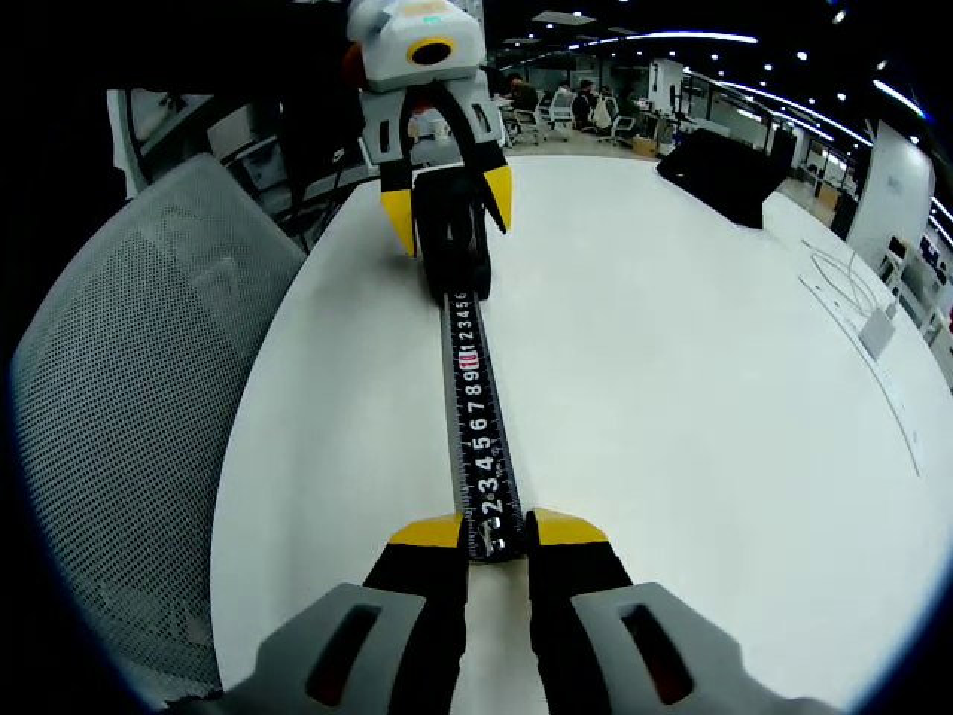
How far should the jaws open to grab the black white-numbered steel blade? -> The physical width of the black white-numbered steel blade comes out to 0.026 m.
